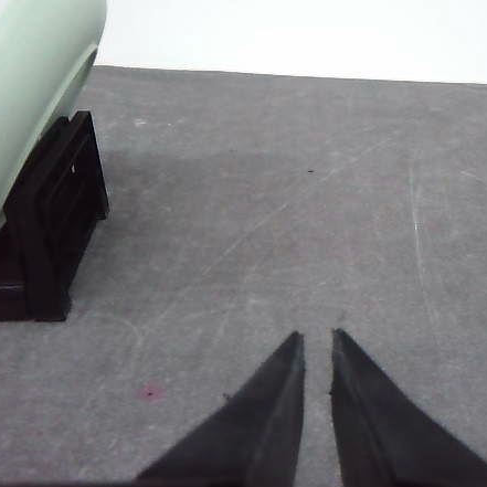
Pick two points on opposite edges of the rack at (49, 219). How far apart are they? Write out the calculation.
Actual span ≈ 13.3 cm
Opposite edges: (1, 321), (83, 112)
Span in the image = √((83 - 1)² + (321 - 112)²) = 225 px
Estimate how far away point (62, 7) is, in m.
0.22
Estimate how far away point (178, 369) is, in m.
0.26
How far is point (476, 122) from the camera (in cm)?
59.4
